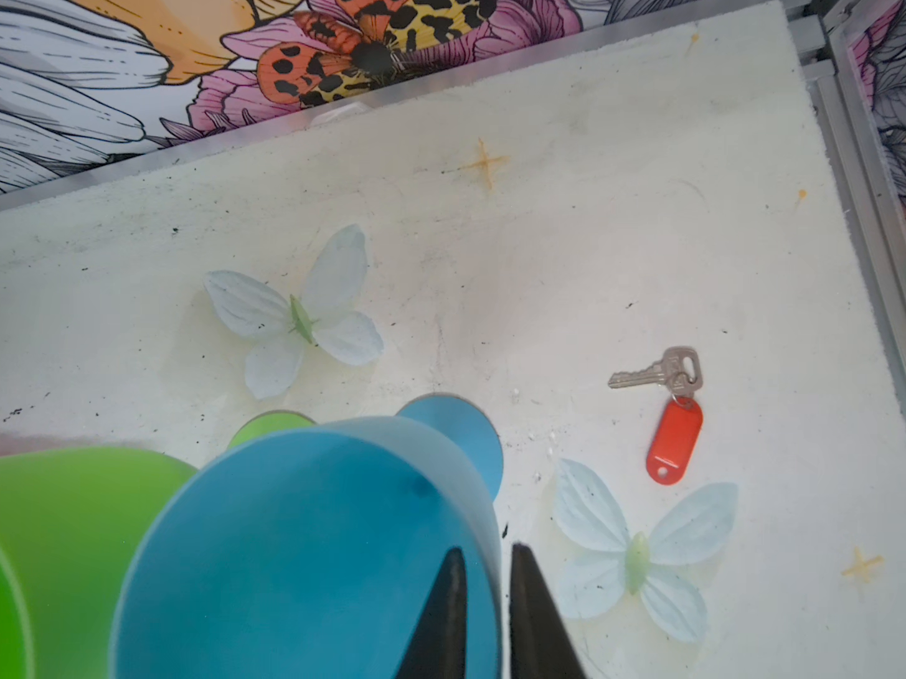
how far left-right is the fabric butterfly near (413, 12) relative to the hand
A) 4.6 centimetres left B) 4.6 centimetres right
A
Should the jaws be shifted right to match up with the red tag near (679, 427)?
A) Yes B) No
A
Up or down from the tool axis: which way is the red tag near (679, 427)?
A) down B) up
A
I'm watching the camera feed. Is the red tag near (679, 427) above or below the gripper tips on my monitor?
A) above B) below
A
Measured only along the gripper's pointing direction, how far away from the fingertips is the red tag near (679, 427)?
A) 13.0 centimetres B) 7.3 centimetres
A
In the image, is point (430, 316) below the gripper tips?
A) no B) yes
A
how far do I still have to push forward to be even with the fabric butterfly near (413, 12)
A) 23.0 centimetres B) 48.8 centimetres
A
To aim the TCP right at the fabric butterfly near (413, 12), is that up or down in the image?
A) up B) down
A
